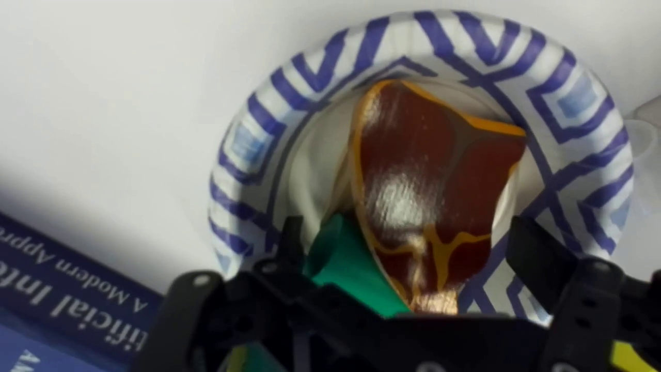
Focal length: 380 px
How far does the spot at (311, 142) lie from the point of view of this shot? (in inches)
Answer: ~6.1 in
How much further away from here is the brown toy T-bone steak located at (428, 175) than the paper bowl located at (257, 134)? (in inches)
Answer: ~1.5 in
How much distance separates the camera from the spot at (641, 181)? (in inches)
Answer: ~6.5 in
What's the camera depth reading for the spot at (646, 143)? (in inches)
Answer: ~6.0 in
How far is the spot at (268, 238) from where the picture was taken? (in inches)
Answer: ~5.7 in
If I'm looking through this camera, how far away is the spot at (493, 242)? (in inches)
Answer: ~7.0 in
